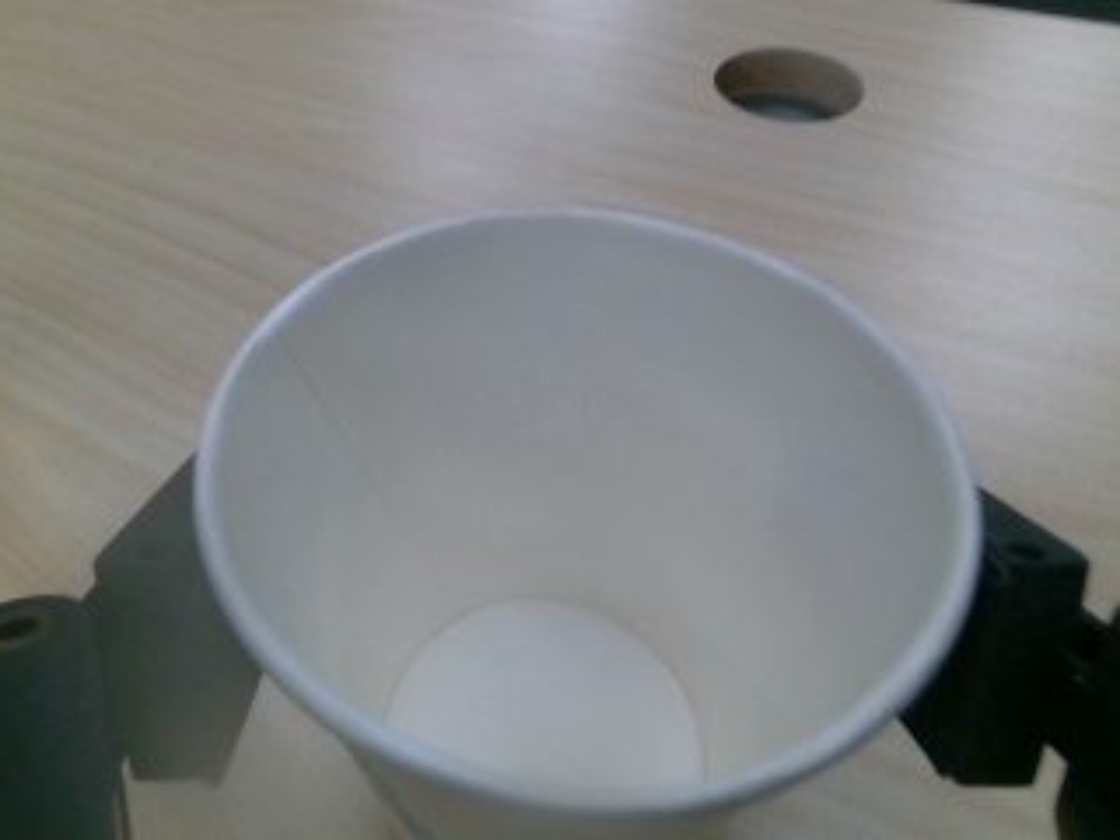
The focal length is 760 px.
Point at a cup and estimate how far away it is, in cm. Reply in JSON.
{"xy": [589, 516], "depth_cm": 11.4}
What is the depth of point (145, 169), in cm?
25.0
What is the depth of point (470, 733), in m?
0.115
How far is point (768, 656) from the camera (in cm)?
9.1
